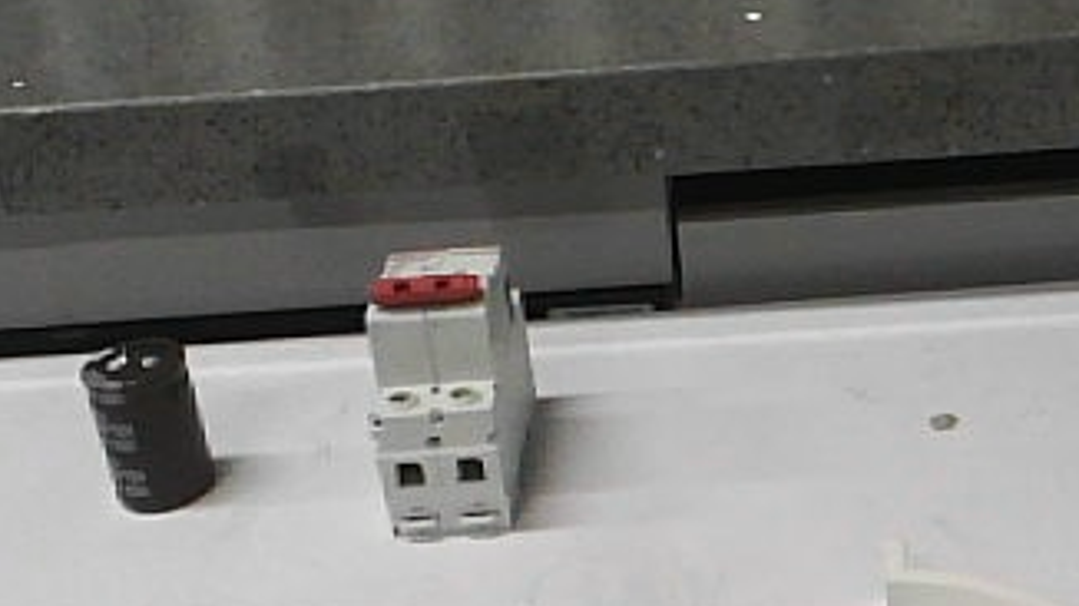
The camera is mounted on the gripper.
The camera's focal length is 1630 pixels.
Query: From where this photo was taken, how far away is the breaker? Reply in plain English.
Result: The camera is 0.462 m from the breaker.
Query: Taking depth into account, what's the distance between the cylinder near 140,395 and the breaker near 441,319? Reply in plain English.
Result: About 0.099 m, straight-line.
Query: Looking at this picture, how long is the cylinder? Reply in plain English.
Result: Somewhere around 0.052 m.
